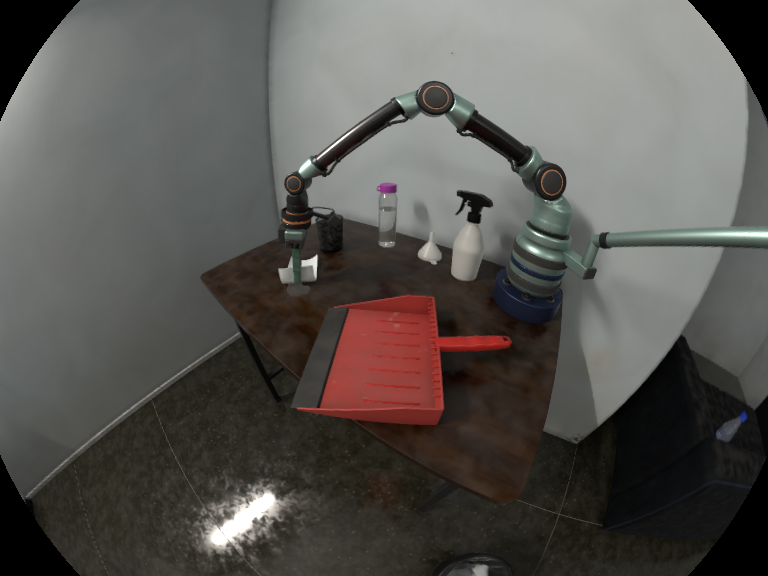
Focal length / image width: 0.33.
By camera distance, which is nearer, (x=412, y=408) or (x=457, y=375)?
(x=412, y=408)

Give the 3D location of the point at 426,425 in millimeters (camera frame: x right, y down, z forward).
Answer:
(60, 193, 316)

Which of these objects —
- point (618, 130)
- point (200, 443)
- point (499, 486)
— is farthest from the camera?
point (200, 443)

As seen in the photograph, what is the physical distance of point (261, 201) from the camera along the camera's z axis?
118.6cm

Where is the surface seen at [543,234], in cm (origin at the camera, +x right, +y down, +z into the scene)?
(31.6, -10.6, 42.4)

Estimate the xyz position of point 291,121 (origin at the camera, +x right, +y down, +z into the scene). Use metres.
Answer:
(-0.425, -0.764, 0.930)

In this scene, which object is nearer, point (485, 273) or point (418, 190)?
point (485, 273)

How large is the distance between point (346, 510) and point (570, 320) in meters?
0.994

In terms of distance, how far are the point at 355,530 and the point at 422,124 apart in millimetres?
1346

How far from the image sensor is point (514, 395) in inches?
13.68

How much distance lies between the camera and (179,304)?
0.964 meters

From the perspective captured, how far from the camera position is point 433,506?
2.162 ft

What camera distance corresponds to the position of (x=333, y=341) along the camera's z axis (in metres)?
0.441

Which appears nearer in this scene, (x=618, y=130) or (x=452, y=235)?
(x=618, y=130)

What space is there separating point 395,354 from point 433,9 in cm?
93.8

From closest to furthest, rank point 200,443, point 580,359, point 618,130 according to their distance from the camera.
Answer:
1. point 618,130
2. point 580,359
3. point 200,443

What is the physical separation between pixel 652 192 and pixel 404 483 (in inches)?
47.36

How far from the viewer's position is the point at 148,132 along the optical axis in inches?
21.89

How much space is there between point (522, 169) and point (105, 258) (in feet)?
4.683

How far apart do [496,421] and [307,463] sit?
830mm

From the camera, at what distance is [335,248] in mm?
763

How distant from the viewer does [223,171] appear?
940 millimetres

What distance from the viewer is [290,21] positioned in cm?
62.8
